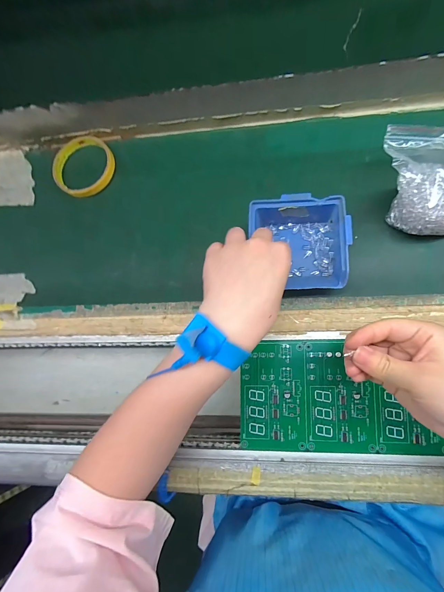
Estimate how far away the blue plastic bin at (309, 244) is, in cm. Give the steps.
Edges: (248, 234), (353, 234)
Actual size ≈ 11.6 cm
Apparent size = 353 - 248 = 105 px
Focal length ≈ 280 px
Depth = focal length * actual size / apparent size = 280 * 11.6 / 105 = 30.9 cm
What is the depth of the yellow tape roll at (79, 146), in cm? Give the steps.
Edges: (51, 167), (115, 167)
Actual size ≈ 8.6 cm
Apparent size = 115 - 51 = 64 px
Depth = focal length * actual size / apparent size = 280 * 8.6 / 64 = 37.6 cm
